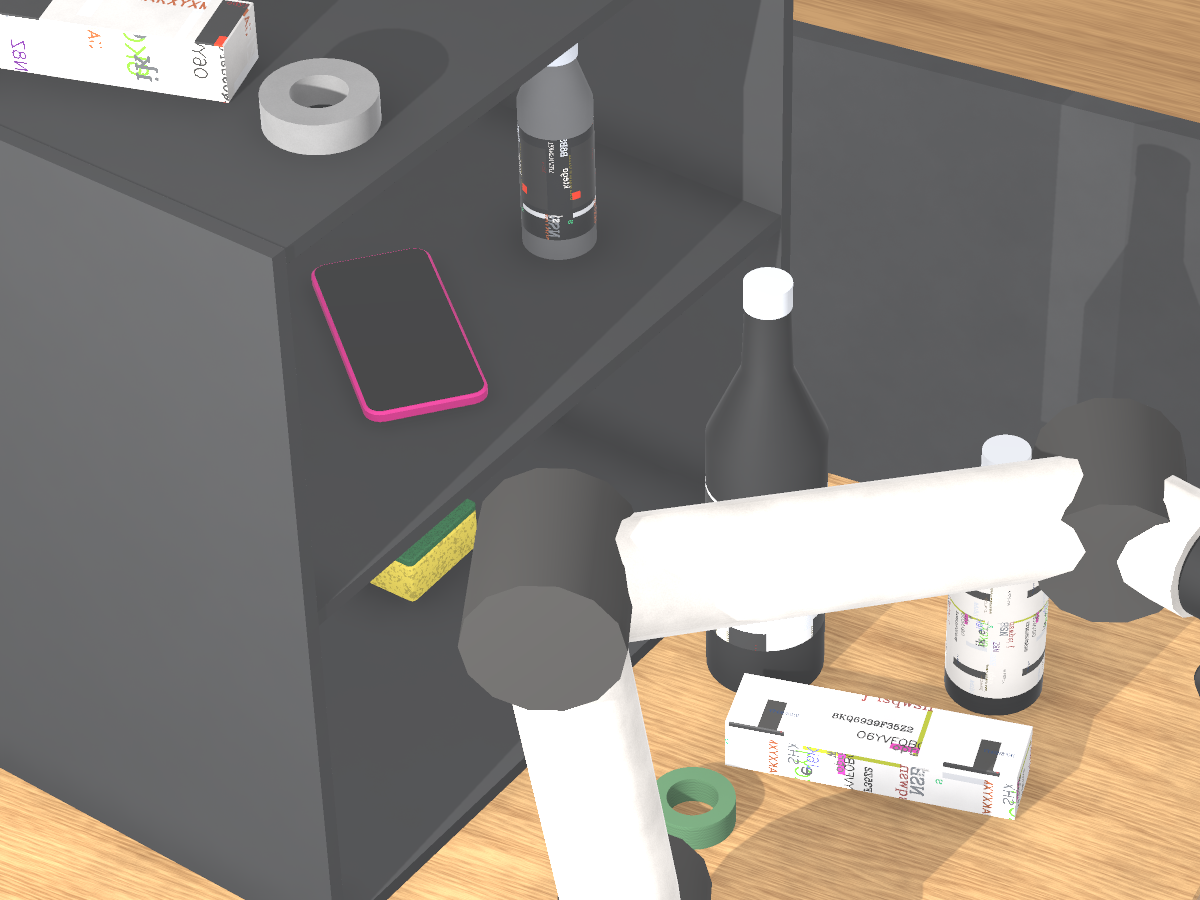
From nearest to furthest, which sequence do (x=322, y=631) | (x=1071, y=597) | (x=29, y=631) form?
(x=1071, y=597) < (x=29, y=631) < (x=322, y=631)

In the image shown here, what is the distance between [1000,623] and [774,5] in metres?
0.406

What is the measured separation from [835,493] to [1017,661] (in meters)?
0.401

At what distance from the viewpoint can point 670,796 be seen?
2353 millimetres

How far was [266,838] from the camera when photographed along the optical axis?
7.400 feet

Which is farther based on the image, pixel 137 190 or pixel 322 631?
pixel 322 631

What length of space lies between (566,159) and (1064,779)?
492mm

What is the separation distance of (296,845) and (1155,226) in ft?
2.856

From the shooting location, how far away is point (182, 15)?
2.069m

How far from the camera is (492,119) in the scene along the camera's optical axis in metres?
2.493

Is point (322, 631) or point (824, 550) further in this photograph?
point (322, 631)

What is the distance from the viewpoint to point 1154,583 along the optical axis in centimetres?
207.0

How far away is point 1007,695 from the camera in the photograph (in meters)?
2.409

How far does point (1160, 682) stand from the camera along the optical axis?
2440 mm

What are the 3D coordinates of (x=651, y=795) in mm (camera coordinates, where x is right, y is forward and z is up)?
(28, 2047, -185)

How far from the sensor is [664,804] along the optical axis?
2.336m

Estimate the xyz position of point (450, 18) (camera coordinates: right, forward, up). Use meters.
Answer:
(-0.083, 2.129, 0.240)
